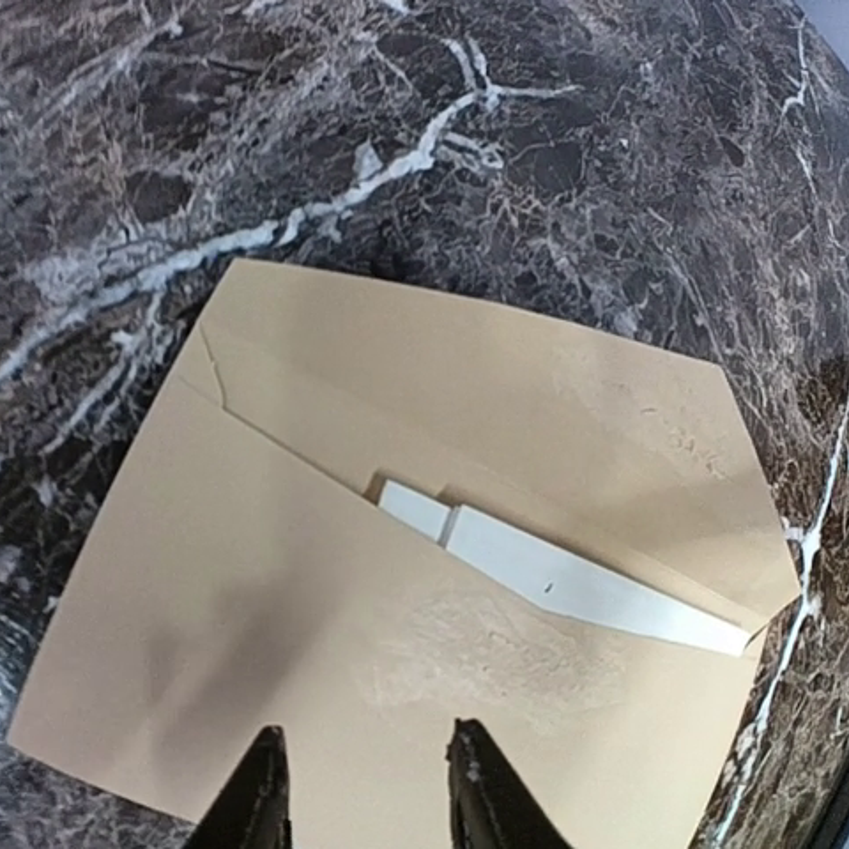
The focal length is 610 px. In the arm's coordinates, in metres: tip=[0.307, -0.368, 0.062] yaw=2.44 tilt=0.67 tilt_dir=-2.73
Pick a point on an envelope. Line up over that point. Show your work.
Envelope: at (244, 593)
Going straight down, the gripper lands at: (311, 690)
Error right in the image: about -0.014 m
Error up in the image: about 0.023 m
Image right, in the arm's axes = (cos(yaw), sin(yaw)) = (cos(2.44), sin(2.44)) = (-0.764, 0.645)
Image up, in the arm's axes = (-sin(yaw), cos(yaw)) = (-0.645, -0.764)
Move = error right * image right + error up * image up = -0.014 * (-0.764, 0.645) + 0.023 * (-0.645, -0.764) = (-0.004, -0.027) m
New position = tip + move = (0.307, -0.368) + (-0.004, -0.027) = (0.303, -0.395) m
Distance to move = sqrt((-0.004)^2 + (-0.027)^2) = 0.027 m
Lined up to begin with (within 0.02 m)? 0.027 >= 0.02, so no
